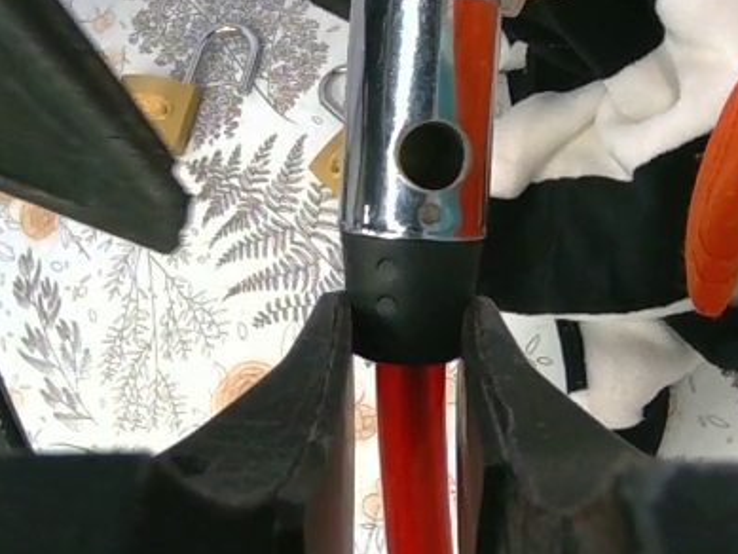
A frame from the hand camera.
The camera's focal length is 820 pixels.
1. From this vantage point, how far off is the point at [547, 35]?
Approx. 31.7 cm
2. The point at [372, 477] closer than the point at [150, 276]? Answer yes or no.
Yes
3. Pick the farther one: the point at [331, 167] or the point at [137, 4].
The point at [137, 4]
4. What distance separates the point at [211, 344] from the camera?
Approx. 42.3 cm
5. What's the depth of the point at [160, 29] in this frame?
Approx. 48.2 cm
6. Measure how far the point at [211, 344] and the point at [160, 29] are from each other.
Approx. 19.4 cm
